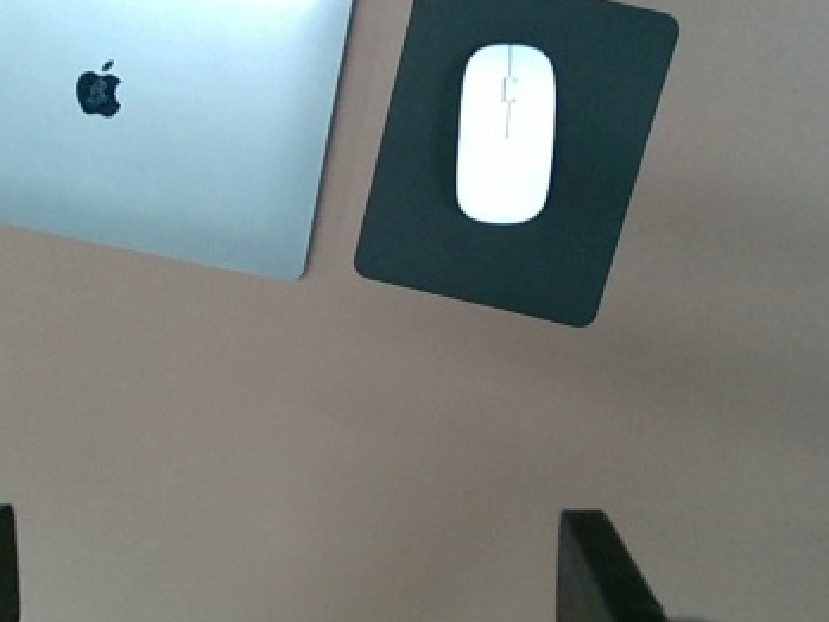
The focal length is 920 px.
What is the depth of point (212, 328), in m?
0.632
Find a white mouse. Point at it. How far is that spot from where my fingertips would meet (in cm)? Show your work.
Where the fingertips would meet: at (286, 557), depth ≈ 16.4 cm
White mouse: at (509, 93), depth ≈ 56.0 cm
Ahead = object depth - fingertip depth = 56.0 - 16.4 = 39.6 cm
Right of the fingertips ≈ 11.0 cm
Down from the fingertips ≈ -13.3 cm
Total distance = sqrt(ahead^2 + right^2 + down^2) = sqrt(39.6^2 + 11.0^2 + (-13.3)^2) = 43.2 cm
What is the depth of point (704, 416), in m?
0.622
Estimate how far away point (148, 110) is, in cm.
59.4
